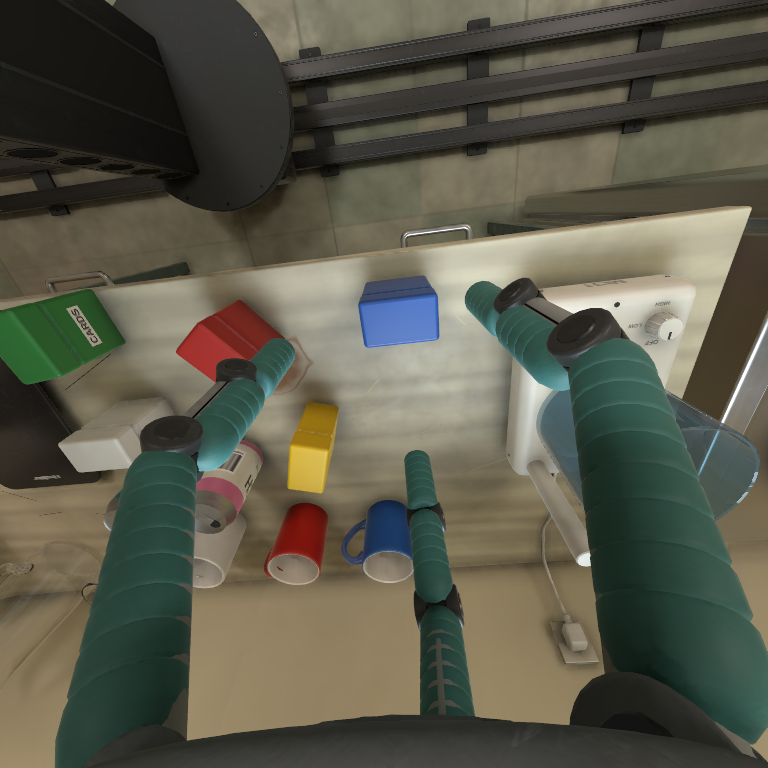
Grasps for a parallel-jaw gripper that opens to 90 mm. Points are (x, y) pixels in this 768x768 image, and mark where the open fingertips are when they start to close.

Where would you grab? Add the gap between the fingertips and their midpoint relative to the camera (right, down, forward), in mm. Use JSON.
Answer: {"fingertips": [[285, 449], [338, 456]], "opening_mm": 67, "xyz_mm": [-91, 88, 411]}

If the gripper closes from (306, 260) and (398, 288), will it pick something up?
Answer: No

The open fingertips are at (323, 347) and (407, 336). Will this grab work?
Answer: No

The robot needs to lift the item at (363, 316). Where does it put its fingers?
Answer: [[383, 275], [407, 345]]

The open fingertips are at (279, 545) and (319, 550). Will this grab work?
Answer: No

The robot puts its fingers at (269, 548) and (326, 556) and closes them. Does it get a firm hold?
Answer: Yes

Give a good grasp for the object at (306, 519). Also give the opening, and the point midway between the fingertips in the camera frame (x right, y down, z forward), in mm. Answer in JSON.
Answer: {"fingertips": [[269, 545], [326, 556]], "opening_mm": 90, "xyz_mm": [-134, 262, 507]}

